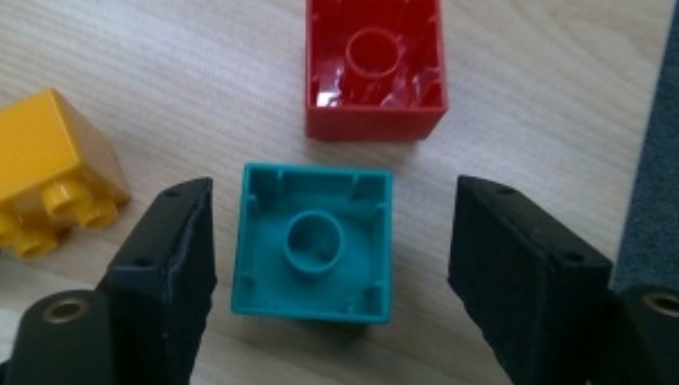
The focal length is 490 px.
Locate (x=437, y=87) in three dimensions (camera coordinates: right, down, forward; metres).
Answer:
(0.022, -0.024, 0.114)

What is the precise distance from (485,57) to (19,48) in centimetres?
13.1

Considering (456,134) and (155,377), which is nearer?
(155,377)

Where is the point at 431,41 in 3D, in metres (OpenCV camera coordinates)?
(0.021, -0.036, 0.118)

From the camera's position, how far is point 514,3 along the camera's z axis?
0.477 ft

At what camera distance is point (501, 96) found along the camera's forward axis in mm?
138

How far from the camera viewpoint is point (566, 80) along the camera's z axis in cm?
14.1

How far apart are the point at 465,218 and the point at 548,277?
0.026 meters

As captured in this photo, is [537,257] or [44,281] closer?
[537,257]

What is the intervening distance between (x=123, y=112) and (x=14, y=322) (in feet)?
0.195

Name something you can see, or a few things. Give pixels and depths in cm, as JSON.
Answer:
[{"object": "yellow studded block", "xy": [16, 170], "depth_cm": 9.0}, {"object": "red plastic block", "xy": [376, 64], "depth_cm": 12.4}, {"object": "small teal plastic building block", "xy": [315, 241], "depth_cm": 11.2}]

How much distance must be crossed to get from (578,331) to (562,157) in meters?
0.076

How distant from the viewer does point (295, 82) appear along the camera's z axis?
0.134 meters

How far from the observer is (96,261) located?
11.8cm

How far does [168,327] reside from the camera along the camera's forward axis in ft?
0.212

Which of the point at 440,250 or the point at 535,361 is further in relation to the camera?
the point at 440,250

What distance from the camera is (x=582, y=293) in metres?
0.068

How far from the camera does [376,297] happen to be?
0.332ft
